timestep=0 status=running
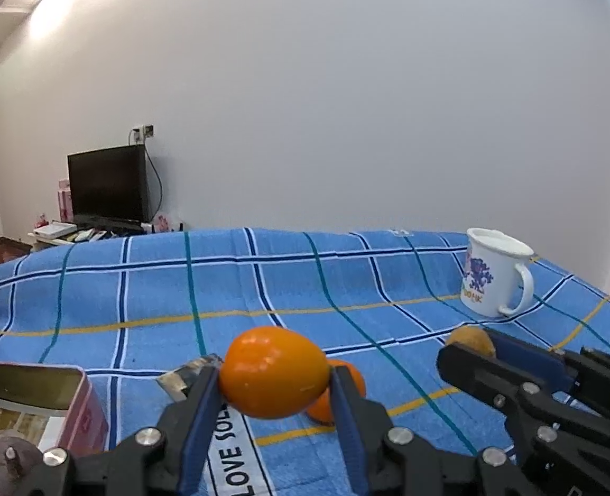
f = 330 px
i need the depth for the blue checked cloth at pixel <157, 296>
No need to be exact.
32 centimetres
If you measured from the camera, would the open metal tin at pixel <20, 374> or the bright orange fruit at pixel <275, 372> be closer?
The bright orange fruit
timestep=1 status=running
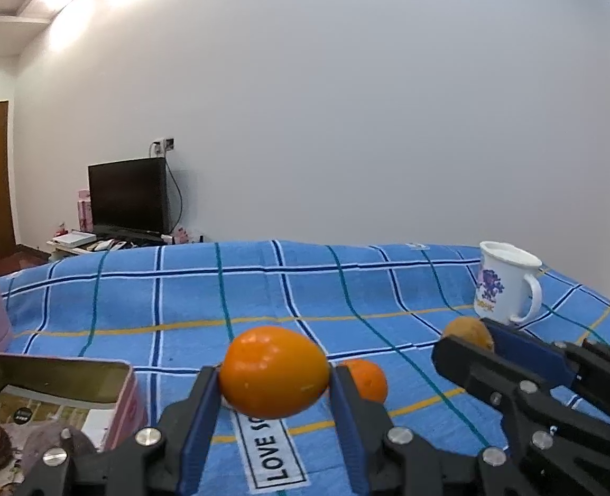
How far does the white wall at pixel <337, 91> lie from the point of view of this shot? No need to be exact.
133 centimetres
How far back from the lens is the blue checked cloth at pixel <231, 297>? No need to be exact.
37 centimetres
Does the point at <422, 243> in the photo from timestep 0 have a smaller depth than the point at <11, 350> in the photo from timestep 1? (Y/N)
N
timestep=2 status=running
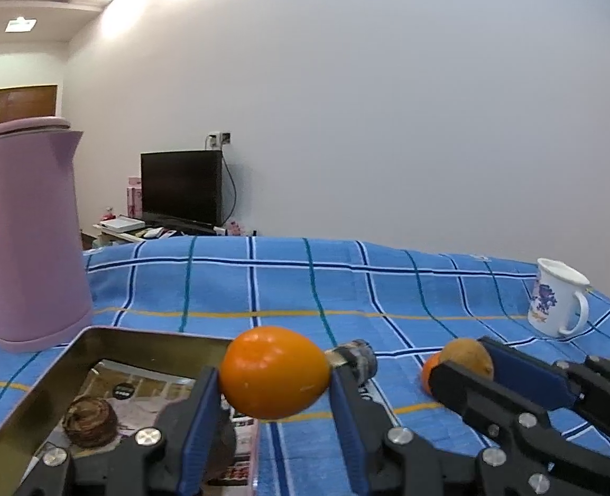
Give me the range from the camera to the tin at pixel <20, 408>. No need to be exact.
12 centimetres
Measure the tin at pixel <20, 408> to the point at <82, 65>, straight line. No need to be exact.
412 centimetres
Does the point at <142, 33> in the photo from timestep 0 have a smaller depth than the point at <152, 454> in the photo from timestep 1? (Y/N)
N
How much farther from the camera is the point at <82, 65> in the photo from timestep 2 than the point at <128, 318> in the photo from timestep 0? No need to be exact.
235 centimetres
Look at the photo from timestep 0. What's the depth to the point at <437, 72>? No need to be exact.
112 centimetres
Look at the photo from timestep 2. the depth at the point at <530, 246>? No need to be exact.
115 centimetres
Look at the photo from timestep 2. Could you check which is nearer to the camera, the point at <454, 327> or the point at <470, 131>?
The point at <454, 327>
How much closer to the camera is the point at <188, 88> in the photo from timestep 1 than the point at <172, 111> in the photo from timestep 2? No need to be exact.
41 centimetres
